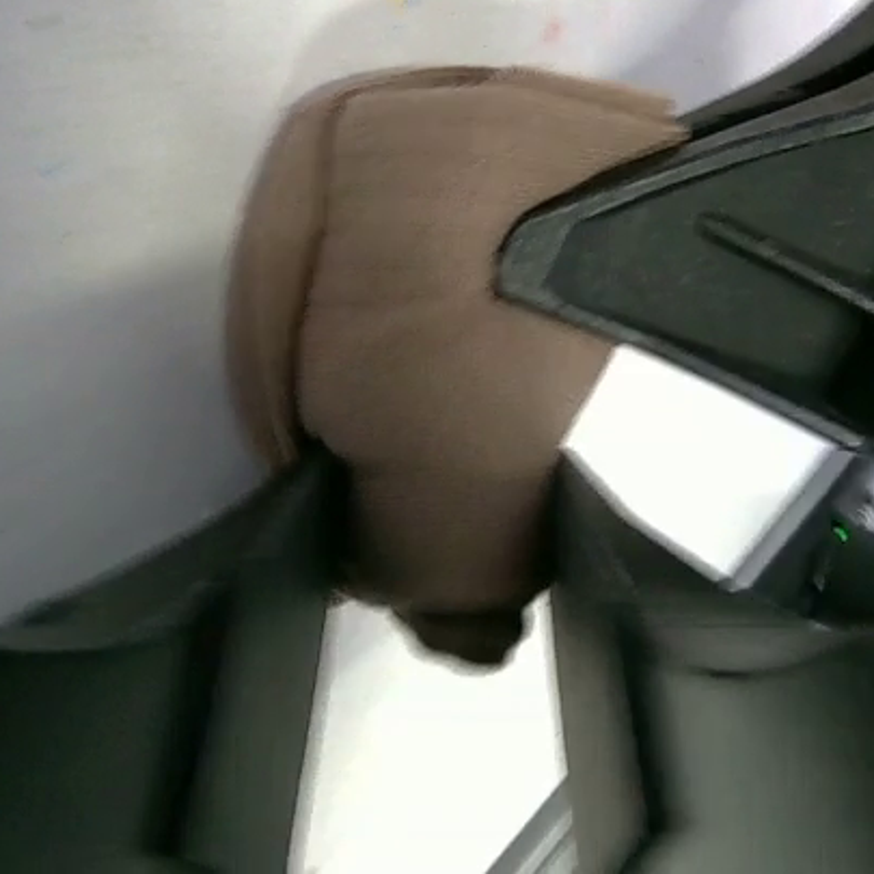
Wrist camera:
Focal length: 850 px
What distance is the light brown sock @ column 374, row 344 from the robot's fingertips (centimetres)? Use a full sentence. From the fingertips, the distance to the light brown sock comes to 2.9 centimeters.
